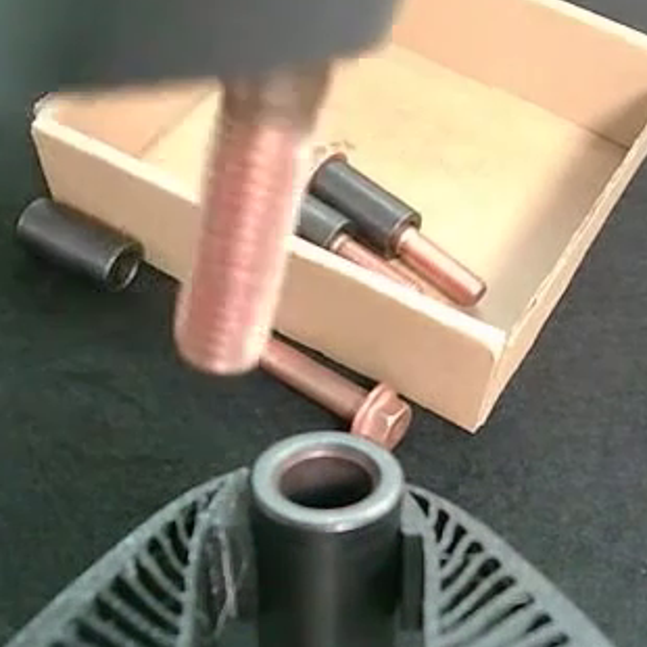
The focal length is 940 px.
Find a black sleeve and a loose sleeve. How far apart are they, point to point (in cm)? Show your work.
Black sleeve: at (324, 589), depth: about 11.8 cm
Loose sleeve: at (78, 245), depth: about 28.3 cm
Offset across the image: about 10.6 cm
Depth offset = 28.3 - 11.8 = 16.5 cm
Straight-line distance = sqrt(offset across the image^2 + depth offset^2) = sqrt(10.6^2 + 16.5^2) = 19.6 cm
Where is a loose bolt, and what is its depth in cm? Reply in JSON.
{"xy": [332, 393], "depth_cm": 26.5}
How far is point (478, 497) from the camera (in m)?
0.26
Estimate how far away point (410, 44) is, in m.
0.37
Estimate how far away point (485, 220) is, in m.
0.32
